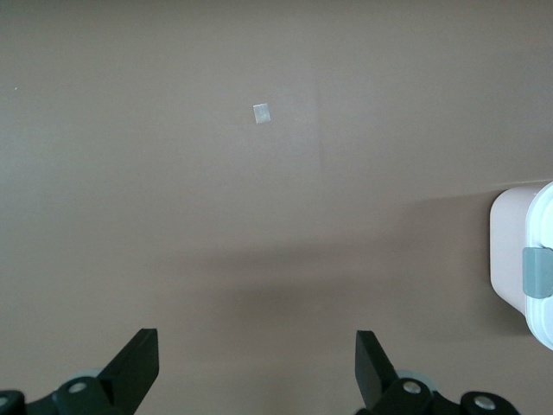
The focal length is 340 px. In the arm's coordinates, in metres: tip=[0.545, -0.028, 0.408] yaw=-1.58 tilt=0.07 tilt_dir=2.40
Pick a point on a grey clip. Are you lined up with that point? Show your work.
Grey clip: at (537, 258)
Where the gripper would land: (284, 214)
Gap right in the image ≈ 0.325 m
Gap up in the image ≈ -0.039 m
Image right, in the arm's axes = (cos(yaw), sin(yaw)) = (cos(-1.58), sin(-1.58)) = (-0.009, -1.000)
Image up, in the arm's axes = (-sin(yaw), cos(yaw)) = (1.000, -0.009)
Move = gap right * image right + gap up * image up = 0.325 * (-0.009, -1.000) + (-0.039) * (1.000, -0.009) = (-0.042, -0.325) m
Goal = tip + move = (0.545, -0.028) + (-0.042, -0.325) = (0.503, -0.353) m
Distance to move = sqrt((-0.042)^2 + (-0.325)^2) = 0.328 m
Lined up (within 0.02 m)? 0.328 >= 0.02, so no
